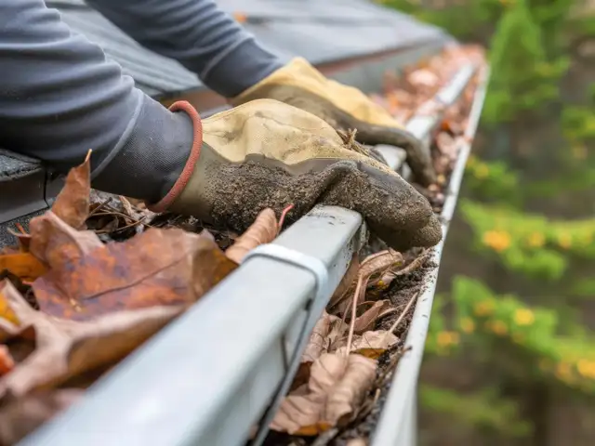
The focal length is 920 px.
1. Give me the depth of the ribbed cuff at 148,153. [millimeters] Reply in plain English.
The ribbed cuff at 148,153 lies at roughly 790 mm from the camera.
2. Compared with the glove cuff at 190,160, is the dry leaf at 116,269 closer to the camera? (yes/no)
Yes.
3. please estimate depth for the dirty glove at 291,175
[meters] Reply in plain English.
The camera is separated from the dirty glove at 291,175 by 0.795 m.
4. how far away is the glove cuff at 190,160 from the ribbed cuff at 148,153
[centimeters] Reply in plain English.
The estimated distance from the glove cuff at 190,160 to the ribbed cuff at 148,153 is 3.7 cm.
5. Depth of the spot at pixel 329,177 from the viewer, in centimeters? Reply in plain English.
From the lens, the spot at pixel 329,177 is about 76.9 cm away.
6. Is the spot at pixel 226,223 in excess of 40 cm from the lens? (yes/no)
Yes.
